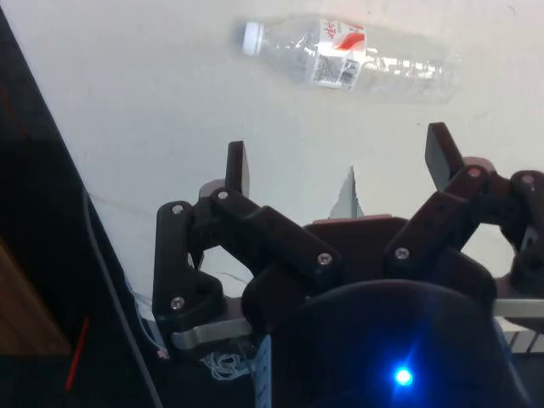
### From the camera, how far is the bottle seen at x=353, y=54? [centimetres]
51.5

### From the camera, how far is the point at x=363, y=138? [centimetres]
66.4

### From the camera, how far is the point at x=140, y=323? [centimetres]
102.7

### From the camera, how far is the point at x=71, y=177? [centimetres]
149.2

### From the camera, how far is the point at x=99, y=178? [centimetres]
72.3

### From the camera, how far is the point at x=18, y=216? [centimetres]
141.2

